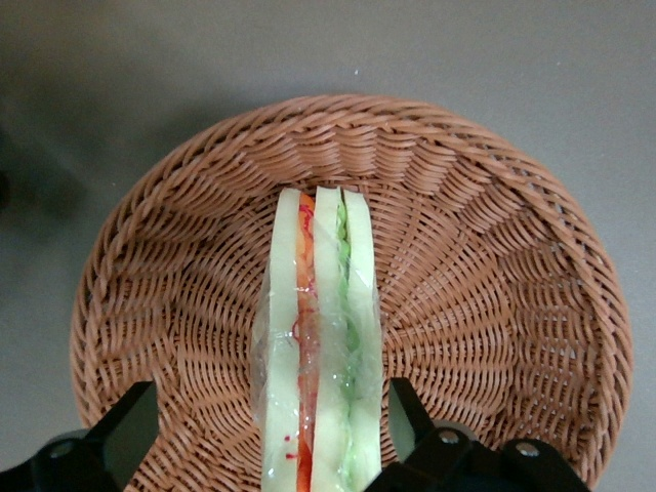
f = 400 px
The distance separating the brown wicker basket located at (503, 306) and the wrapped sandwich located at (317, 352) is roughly 13.1 cm.
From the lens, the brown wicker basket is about 24.0 cm away.
